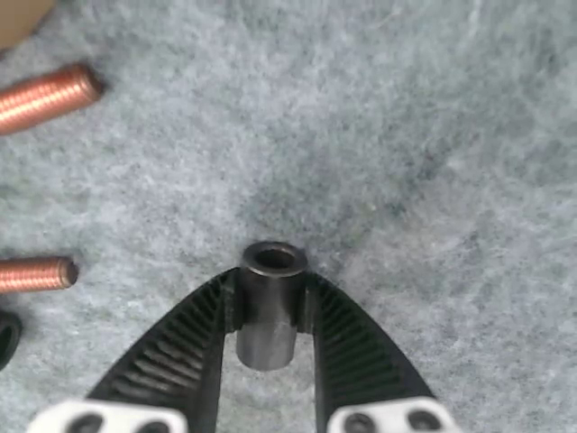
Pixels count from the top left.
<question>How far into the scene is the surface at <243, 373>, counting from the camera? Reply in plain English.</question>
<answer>5.5 inches from the camera.</answer>
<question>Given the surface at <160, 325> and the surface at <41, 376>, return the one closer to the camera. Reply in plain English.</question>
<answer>Pretty sure it's the surface at <160, 325>.</answer>
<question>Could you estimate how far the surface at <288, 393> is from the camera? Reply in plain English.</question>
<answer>5.6 inches.</answer>
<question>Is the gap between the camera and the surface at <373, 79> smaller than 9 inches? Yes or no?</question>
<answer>Yes</answer>
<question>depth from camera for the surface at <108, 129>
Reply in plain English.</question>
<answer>4.2 inches from the camera.</answer>
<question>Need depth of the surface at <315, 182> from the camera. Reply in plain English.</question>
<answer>I'd say 4.4 inches.</answer>
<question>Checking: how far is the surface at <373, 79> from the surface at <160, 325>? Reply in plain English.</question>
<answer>Straight line: 3.1 inches.</answer>
